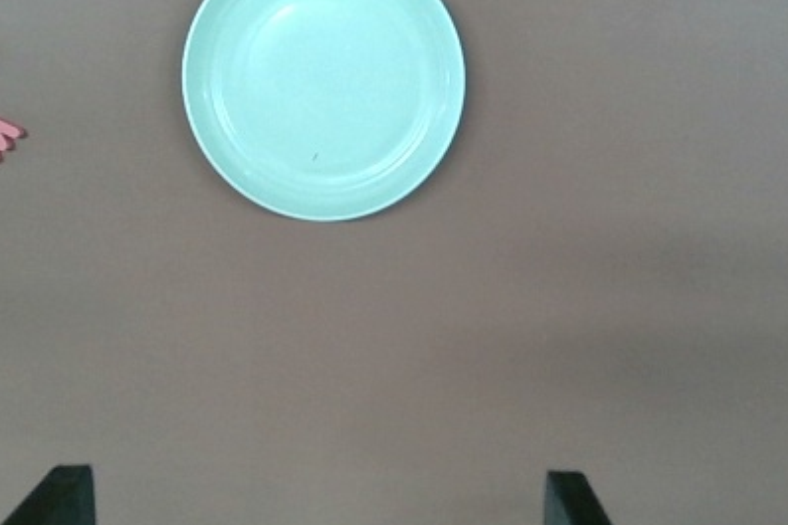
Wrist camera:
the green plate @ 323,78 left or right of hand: Left.
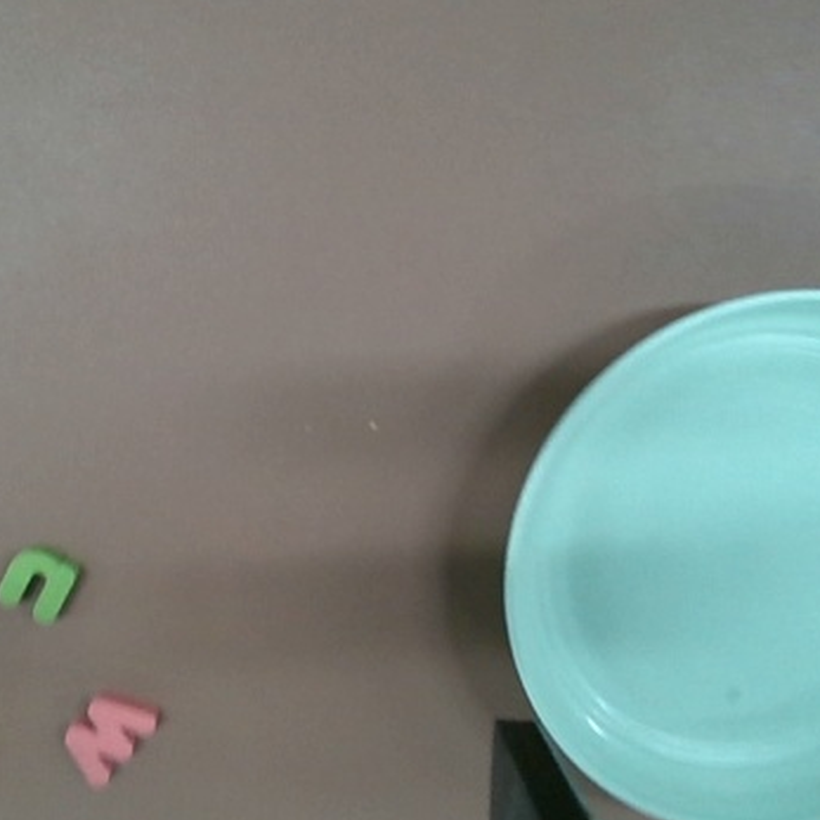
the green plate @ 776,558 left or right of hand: Right.
